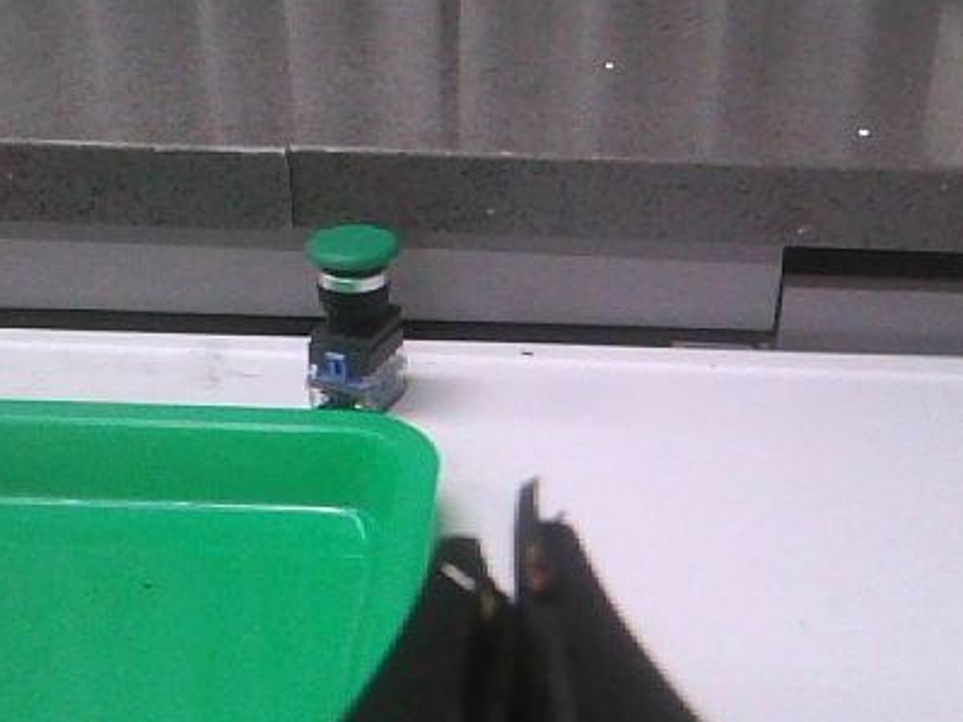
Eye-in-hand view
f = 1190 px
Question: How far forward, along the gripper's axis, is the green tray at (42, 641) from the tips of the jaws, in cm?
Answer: 20.9

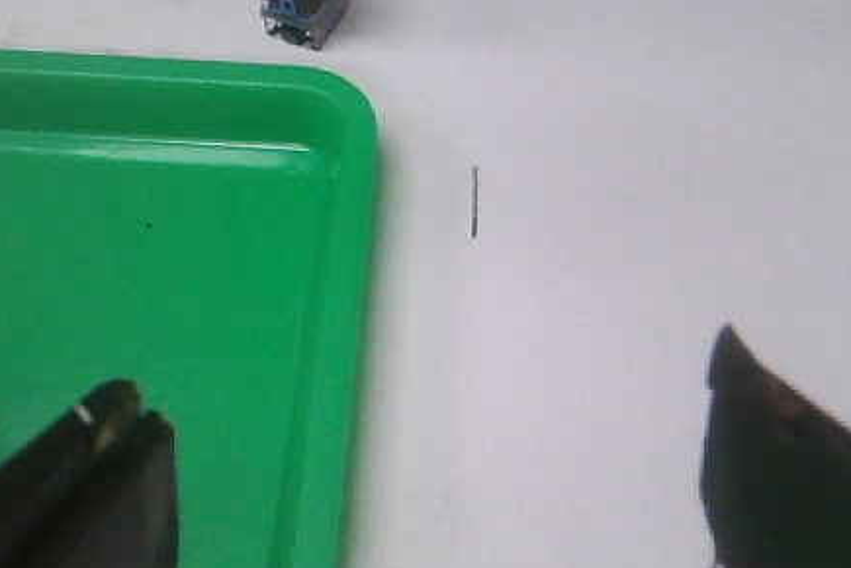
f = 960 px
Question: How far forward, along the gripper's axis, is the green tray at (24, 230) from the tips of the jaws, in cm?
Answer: 26.7

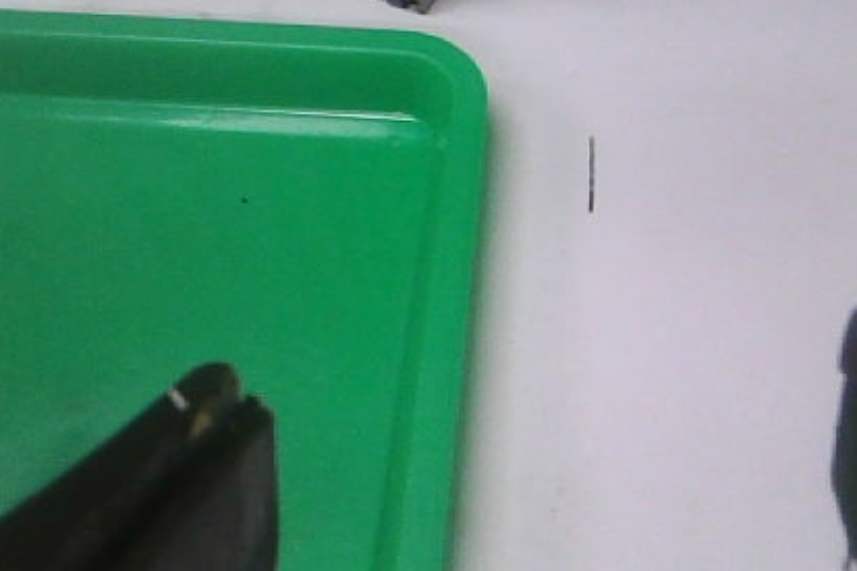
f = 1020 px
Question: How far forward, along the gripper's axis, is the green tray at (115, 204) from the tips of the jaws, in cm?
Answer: 26.6

